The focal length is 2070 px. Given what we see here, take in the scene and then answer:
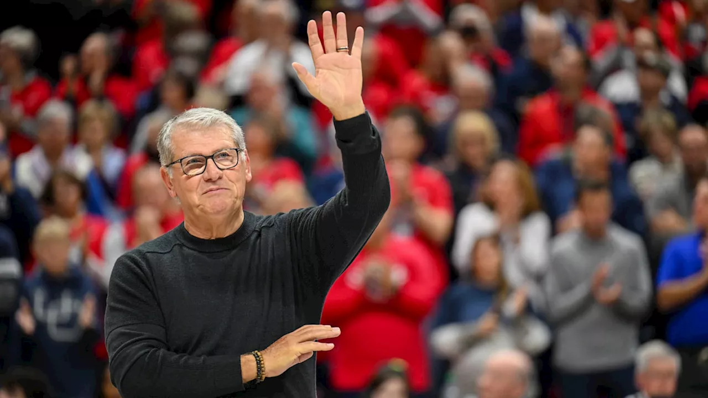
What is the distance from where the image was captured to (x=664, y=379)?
10852mm

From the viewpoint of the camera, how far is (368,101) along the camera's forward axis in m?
15.5

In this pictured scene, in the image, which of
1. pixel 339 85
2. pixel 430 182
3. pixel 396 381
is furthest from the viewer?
pixel 430 182

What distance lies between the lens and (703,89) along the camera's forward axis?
15922 mm

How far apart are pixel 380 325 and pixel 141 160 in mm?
3866

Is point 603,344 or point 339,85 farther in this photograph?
point 603,344

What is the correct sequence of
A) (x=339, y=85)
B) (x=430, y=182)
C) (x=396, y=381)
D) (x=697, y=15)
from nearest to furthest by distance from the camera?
1. (x=339, y=85)
2. (x=396, y=381)
3. (x=430, y=182)
4. (x=697, y=15)

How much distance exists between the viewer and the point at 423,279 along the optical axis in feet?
38.9

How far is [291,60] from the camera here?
606 inches

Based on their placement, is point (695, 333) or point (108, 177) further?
point (108, 177)

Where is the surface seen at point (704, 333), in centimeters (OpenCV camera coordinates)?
(194, 74, 1145)

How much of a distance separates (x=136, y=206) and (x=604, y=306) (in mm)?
3454

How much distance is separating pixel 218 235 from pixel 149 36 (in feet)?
44.8

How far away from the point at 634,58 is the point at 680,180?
7.73 ft

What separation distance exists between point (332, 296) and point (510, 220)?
1.56 meters

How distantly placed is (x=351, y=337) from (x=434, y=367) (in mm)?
719

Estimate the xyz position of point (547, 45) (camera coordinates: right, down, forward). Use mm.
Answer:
(1498, -1186, 15984)

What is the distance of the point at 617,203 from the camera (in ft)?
43.2

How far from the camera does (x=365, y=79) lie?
15773mm

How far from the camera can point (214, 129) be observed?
4.98 metres

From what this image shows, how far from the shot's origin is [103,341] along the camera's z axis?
41.4ft

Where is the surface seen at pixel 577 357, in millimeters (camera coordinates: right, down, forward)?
(1270, 905, 11773)

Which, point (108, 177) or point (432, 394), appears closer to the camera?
point (432, 394)
